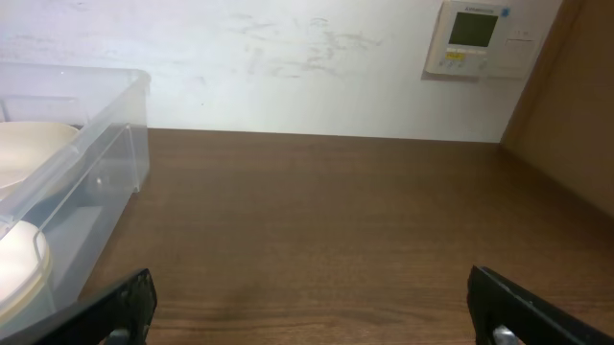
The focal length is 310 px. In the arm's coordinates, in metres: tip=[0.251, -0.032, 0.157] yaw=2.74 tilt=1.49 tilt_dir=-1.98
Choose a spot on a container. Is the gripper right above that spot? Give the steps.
Container: at (62, 207)
Spot straight below the gripper: below the image
Gap right in the image: about -0.172 m
Gap up in the image: about 0.117 m
Image right, in the arm's axes = (cos(yaw), sin(yaw)) = (cos(2.74), sin(2.74)) = (-0.920, 0.391)
Image up, in the arm's axes = (-sin(yaw), cos(yaw)) = (-0.391, -0.920)
Move = gap right * image right + gap up * image up = -0.172 * (-0.920, 0.391) + 0.117 * (-0.391, -0.920) = (0.112, -0.175) m
Goal = tip + move = (0.251, -0.032) + (0.112, -0.175) = (0.363, -0.207) m
Distance to move = sqrt(0.112^2 + (-0.175)^2) = 0.208 m
Lined up (within 0.02 m)? 0.208 >= 0.02, so no
